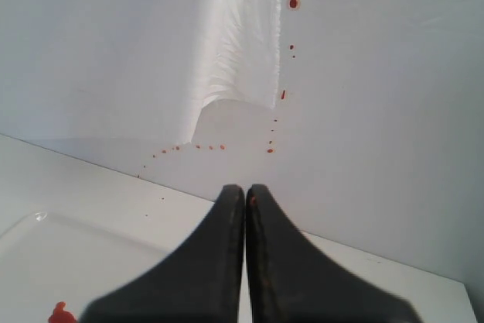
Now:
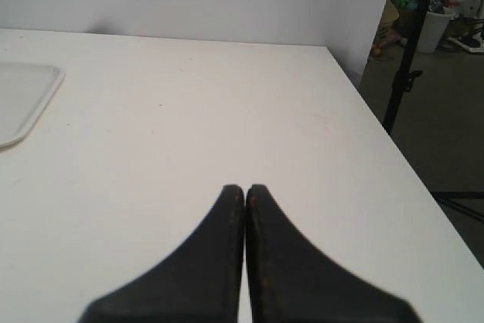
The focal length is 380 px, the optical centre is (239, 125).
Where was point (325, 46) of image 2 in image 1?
[461, 283]
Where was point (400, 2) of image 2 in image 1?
out of view
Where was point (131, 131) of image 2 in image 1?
out of view
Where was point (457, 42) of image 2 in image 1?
out of view
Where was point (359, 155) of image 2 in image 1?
out of view
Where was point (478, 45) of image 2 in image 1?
out of view
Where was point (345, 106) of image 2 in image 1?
out of view
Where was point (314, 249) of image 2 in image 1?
on the gripper
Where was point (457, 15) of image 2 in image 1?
out of view
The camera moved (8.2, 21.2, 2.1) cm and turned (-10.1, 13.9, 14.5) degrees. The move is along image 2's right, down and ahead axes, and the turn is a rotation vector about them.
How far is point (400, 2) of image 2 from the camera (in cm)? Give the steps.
Match in image 1: out of view, so can't triangulate
Depth: about 254.1 cm
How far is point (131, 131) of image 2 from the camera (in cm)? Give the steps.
Match in image 1: out of view, so can't triangulate
Depth: about 44.5 cm
